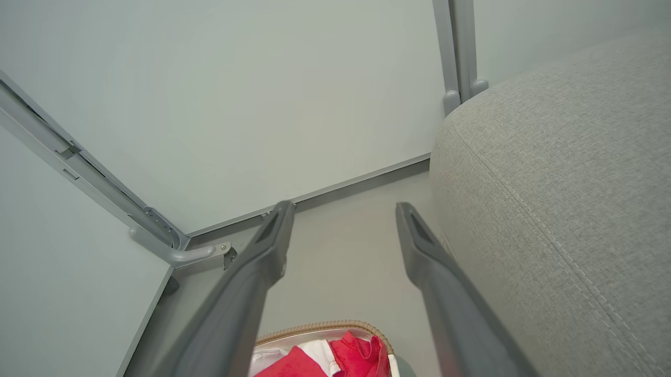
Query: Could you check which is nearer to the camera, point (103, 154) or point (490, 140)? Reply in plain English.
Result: Point (103, 154) and point (490, 140) differ in depth, and the closer of them is point (490, 140).
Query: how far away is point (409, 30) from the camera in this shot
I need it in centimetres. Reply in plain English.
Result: Point (409, 30) sits 52 cm from the camera.
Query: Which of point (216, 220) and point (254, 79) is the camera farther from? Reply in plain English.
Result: Depth comparison of point (216, 220) and point (254, 79): the farther is point (216, 220).
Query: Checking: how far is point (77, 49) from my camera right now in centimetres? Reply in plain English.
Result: Along the camera's viewing axis, point (77, 49) is 50 cm out.
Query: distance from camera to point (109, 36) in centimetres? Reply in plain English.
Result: Point (109, 36) is at a depth of 50 cm.
